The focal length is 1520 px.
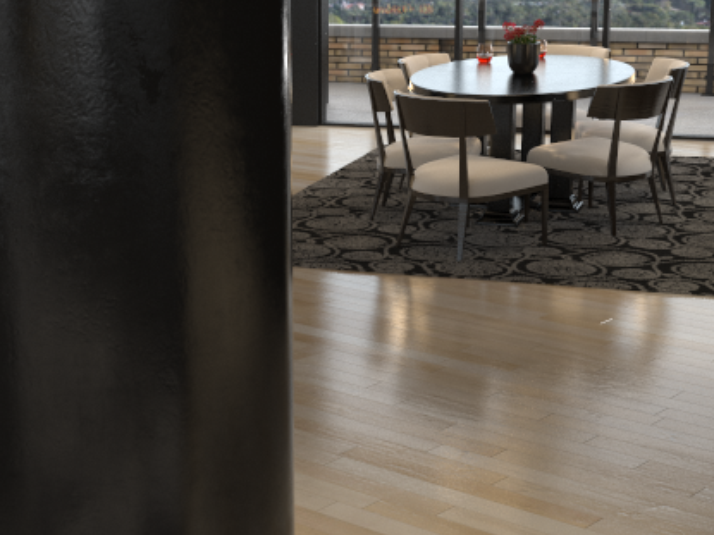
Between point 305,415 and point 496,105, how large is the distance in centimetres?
335

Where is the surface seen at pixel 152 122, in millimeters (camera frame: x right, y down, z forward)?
(-349, -246, 2574)

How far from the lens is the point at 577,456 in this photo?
16.1 ft

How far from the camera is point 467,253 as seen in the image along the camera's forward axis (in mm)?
7625

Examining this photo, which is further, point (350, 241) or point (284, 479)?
point (350, 241)

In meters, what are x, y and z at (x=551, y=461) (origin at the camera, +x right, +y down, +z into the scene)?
(0.61, 0.62, 4.85)

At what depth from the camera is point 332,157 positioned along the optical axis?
10.6 metres

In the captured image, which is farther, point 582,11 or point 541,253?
point 582,11

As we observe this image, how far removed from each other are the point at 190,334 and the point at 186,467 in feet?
0.82

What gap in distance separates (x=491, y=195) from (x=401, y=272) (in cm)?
62

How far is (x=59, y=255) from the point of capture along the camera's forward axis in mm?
2581

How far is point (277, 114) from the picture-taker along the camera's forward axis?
2752 millimetres

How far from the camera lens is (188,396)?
2711mm

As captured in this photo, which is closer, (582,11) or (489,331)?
(489,331)

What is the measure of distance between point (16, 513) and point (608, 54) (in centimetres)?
750

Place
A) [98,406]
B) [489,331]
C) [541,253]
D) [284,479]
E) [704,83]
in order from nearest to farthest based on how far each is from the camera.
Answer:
[98,406], [284,479], [489,331], [541,253], [704,83]

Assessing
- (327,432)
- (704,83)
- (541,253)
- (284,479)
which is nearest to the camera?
(284,479)

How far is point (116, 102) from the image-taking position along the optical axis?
2545mm

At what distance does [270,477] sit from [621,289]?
171 inches

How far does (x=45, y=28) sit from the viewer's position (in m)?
2.49

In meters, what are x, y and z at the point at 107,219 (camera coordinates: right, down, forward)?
(-0.43, -0.08, 2.58)

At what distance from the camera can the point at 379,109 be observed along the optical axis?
821 centimetres

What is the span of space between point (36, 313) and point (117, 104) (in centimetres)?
39
